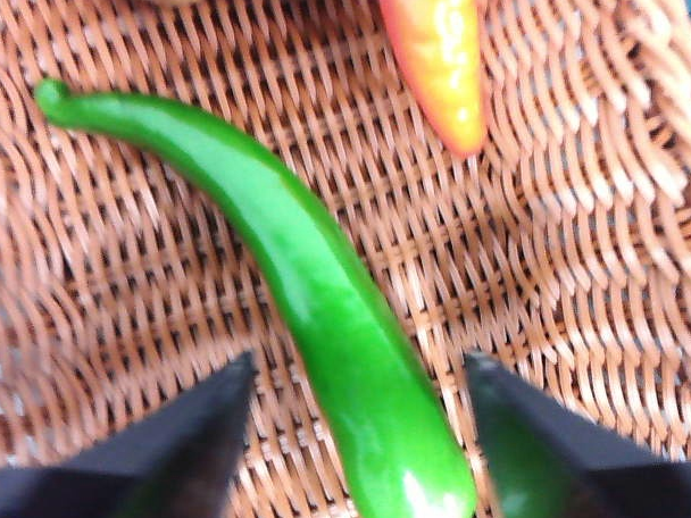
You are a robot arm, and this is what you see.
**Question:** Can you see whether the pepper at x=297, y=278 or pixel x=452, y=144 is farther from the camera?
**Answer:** Pixel x=452, y=144

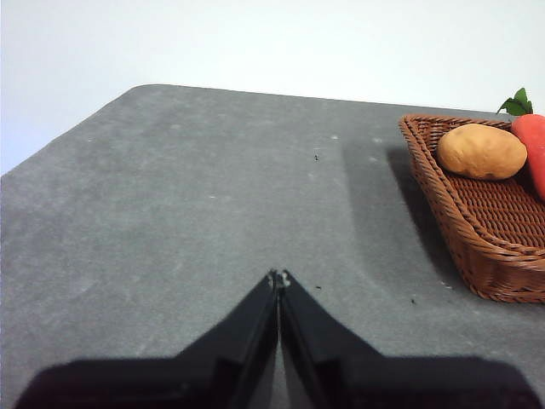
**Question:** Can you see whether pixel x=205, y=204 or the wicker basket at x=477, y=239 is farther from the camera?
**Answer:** Pixel x=205, y=204

